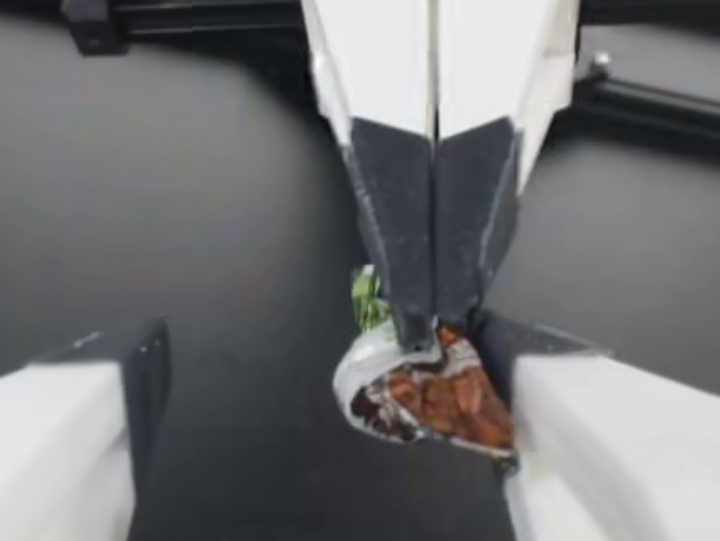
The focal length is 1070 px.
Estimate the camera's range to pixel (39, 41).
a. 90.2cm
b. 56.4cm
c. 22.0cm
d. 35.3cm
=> b
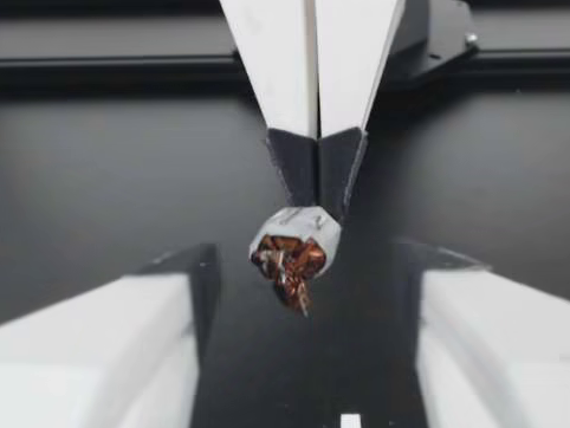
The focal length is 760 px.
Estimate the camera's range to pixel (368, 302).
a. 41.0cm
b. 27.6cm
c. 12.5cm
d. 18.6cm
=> a
